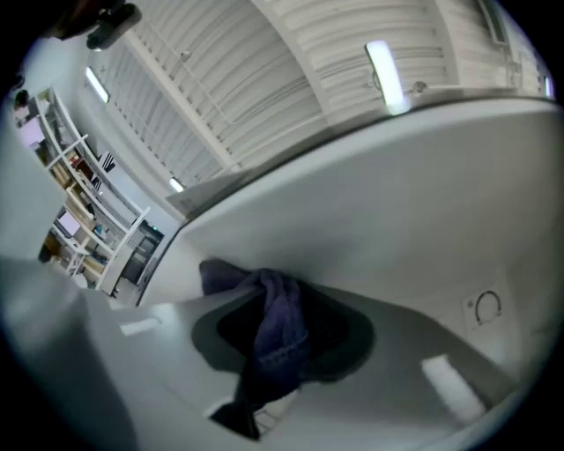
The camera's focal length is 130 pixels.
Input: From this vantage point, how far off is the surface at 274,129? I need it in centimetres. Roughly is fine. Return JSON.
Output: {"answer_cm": 144}
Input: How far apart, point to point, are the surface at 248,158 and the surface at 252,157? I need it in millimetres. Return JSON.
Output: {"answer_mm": 67}
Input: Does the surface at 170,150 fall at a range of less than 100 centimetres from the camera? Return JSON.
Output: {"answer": false}
